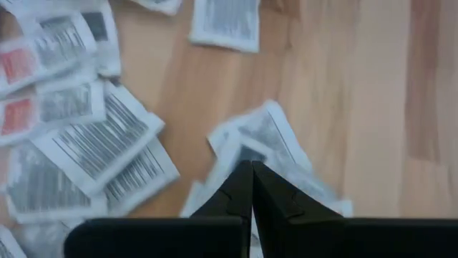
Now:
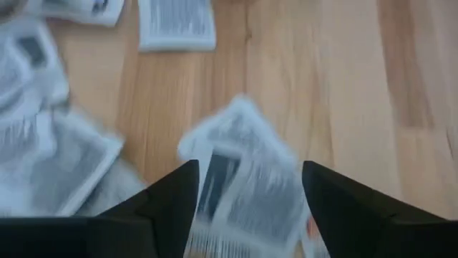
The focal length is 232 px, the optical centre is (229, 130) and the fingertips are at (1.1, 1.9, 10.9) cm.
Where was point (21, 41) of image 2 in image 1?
[84, 16]
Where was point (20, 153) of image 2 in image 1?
[76, 113]
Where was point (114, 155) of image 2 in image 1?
[153, 134]
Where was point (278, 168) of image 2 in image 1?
[295, 170]
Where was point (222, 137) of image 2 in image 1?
[251, 134]
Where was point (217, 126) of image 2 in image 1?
[248, 124]
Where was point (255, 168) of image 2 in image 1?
[276, 167]
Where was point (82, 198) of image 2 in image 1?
[120, 168]
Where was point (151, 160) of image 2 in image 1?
[184, 145]
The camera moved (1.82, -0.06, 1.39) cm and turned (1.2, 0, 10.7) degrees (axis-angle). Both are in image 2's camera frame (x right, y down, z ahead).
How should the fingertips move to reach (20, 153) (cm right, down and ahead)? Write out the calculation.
Same point in image 1: (76, 113)
Lens distortion: small
Corrected for the turn = (76, 113) rotated by (-1.2, 0, -10.7) degrees = (76, 147)
Parallax in x = 76 − 20 = 56 px
Pixels from centre = 76 − 229 = -153 px
Depth = (focal length × move right − pixels from centre × move ahead) ÷ parallax = (232 × 1.82 − (-153) × 1.39) ÷ 56 = (422.24 − (-212.67)) ÷ 56 = 634.91 ÷ 56 = 11.3 cm
Right of the camera = (x − centre x) × depth ÷ focal length = (20 − 229) × 11.3 ÷ 232 = -10.2 cm
Down from the camera = (y − centre y) × depth ÷ focal length = (153 − 130) × 11.3 ÷ 232 = 1.1 cm
From the fingertips = (right, down, depth) − fingertips = (-10.2, 1.1, 11.3) − (1.1, 1.9, 10.9) = (-11.3, -0.8, 0.4) cm
If I closed now, would that point be between the fingertips? no
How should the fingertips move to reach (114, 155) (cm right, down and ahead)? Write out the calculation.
Same point in image 1: (153, 134)
Lens distortion: small
Corrected for the turn = (153, 134) rotated by (-1.2, 0, -10.7) degrees = (155, 153)
Parallax in x = 155 − 114 = 41 px
Pixels from centre = 155 − 229 = -74 px
Depth = (focal length × move right − pixels from centre × move ahead) ÷ parallax = (232 × 1.82 − (-74) × 1.39) ÷ 41 = (422.24 − (-102.86)) ÷ 41 = 525.1 ÷ 41 = 12.8 cm
Right of the camera = (x − centre x) × depth ÷ focal length = (114 − 229) × 12.8 ÷ 232 = -6.3 cm
Down from the camera = (y − centre y) × depth ÷ focal length = (155 − 130) × 12.8 ÷ 232 = 1.4 cm
From the fingertips = (right, down, depth) − fingertips = (-6.3, 1.4, 12.8) − (1.1, 1.9, 10.9) = (-7.4, -0.5, 1.9) cm
If I closed now, would that point be between the fingertips? no
